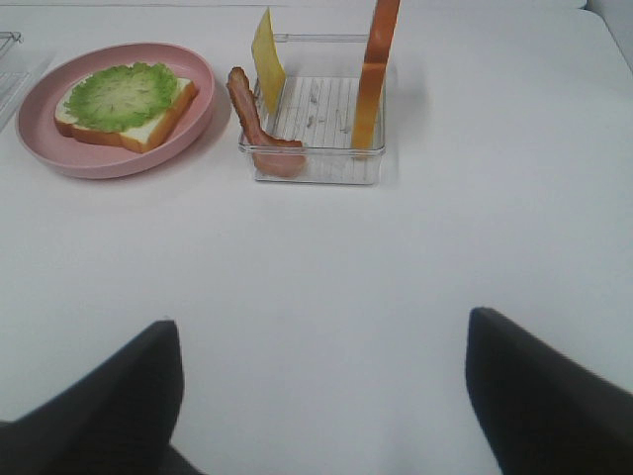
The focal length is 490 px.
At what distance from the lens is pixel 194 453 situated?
1.069 feet

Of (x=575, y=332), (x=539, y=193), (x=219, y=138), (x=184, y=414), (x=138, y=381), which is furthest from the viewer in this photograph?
(x=219, y=138)

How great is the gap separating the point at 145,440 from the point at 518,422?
72 millimetres

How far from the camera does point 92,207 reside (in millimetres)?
467

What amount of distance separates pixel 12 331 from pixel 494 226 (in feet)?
1.320

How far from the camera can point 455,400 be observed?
341 millimetres

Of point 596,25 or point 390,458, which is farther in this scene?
point 596,25

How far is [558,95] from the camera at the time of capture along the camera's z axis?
0.546 meters

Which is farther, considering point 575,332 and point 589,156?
point 589,156

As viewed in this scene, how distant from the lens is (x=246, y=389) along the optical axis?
0.351 meters

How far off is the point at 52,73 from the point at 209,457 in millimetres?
451

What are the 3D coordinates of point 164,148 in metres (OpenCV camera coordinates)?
(-0.146, -0.068, 0.476)

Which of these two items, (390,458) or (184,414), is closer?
(390,458)

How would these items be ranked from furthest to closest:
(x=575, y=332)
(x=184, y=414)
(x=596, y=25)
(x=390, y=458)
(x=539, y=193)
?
(x=596, y=25)
(x=539, y=193)
(x=575, y=332)
(x=184, y=414)
(x=390, y=458)

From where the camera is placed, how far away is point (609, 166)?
475 millimetres

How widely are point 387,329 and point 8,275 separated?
31.8 cm

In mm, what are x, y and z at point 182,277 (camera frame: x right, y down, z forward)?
(-112, 48, 413)

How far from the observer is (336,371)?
35.6cm

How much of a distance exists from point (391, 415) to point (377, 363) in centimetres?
3.7

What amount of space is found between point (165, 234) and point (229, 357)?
0.451 ft

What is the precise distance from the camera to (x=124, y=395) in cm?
8.8

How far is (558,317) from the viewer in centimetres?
37.7

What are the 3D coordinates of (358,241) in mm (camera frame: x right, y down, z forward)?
(36, 19, 430)
